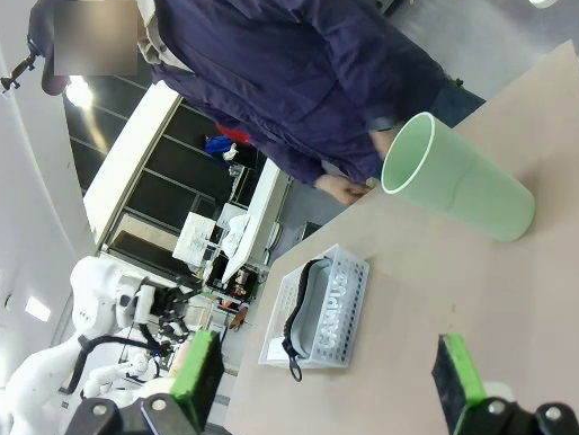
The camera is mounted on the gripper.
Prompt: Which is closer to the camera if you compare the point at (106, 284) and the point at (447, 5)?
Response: point at (106, 284)

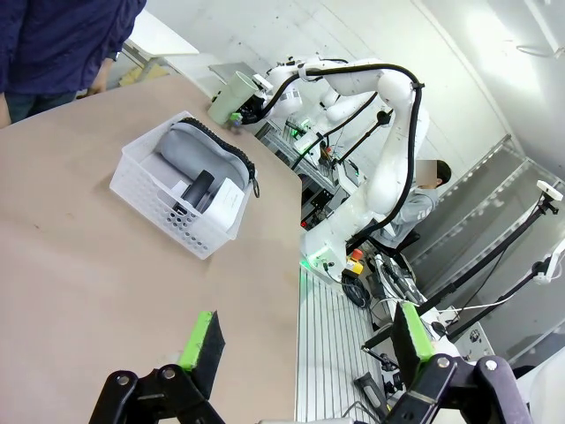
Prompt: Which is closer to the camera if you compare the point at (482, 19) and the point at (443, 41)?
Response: point at (482, 19)

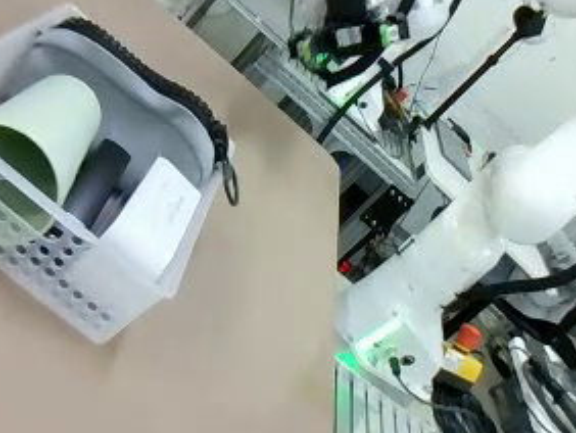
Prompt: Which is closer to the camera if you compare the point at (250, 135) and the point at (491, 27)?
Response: point at (250, 135)

